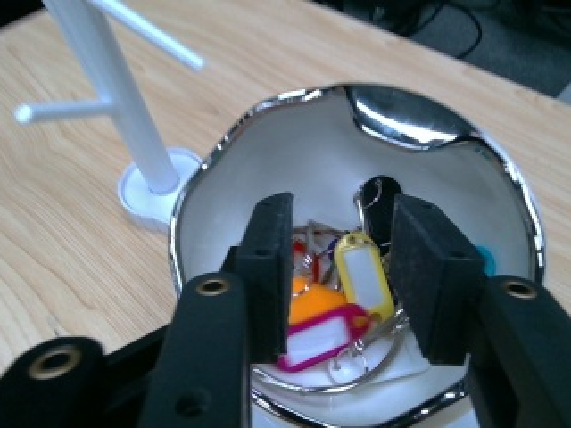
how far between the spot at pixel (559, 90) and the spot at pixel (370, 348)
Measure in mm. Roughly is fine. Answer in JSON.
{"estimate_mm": 1430}
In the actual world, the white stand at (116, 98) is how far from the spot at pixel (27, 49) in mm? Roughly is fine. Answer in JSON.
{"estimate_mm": 280}
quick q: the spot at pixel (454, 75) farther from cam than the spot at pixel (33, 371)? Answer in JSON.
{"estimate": true}
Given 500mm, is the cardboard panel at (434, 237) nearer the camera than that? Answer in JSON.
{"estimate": null}
